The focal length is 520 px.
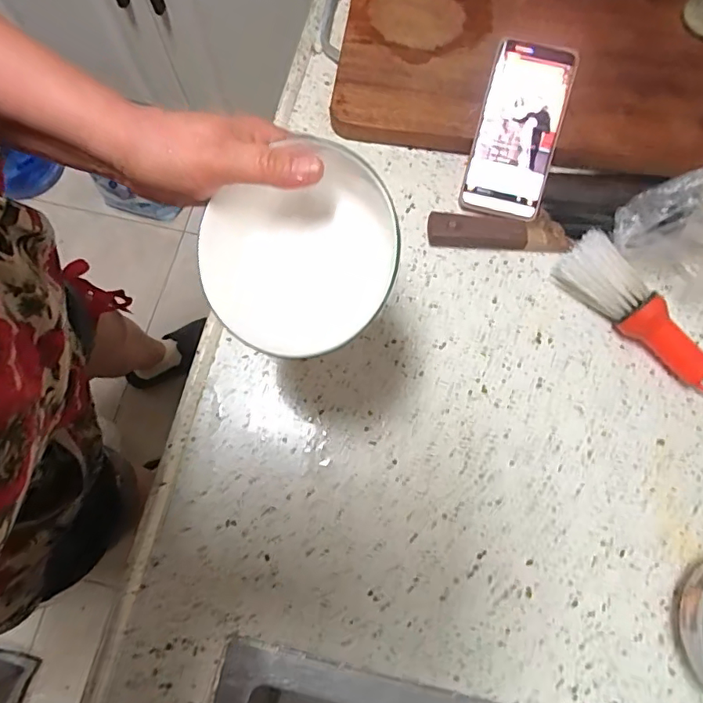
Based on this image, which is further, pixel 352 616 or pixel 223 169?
pixel 352 616

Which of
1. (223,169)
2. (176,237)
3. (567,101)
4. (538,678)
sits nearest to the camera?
(223,169)

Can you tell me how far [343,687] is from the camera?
0.398m

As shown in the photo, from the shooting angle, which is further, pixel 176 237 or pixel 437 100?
pixel 176 237

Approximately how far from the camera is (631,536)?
0.425 meters

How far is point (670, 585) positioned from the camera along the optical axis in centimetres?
41.8

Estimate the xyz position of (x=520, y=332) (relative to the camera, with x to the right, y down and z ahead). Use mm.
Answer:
(152, -19, 462)

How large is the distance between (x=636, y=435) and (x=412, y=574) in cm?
22.0

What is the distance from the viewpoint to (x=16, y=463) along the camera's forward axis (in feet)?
0.703

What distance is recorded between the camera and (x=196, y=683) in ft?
1.316

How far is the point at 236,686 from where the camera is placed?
15.74 inches

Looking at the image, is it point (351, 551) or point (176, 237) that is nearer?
point (351, 551)

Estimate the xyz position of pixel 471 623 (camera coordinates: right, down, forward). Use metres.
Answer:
(0.091, 0.201, 0.409)

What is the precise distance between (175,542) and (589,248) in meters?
0.413

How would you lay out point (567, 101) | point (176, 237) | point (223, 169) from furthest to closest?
point (176, 237) → point (567, 101) → point (223, 169)

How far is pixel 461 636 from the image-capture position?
1.336 feet

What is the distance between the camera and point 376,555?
419 mm

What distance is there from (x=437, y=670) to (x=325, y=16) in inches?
24.68

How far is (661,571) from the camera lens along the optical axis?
420mm

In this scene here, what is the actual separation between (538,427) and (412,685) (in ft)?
0.705

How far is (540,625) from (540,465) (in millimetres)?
116

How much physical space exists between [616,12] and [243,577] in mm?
641

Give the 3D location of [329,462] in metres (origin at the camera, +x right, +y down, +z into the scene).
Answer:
(-0.017, 0.088, 0.435)
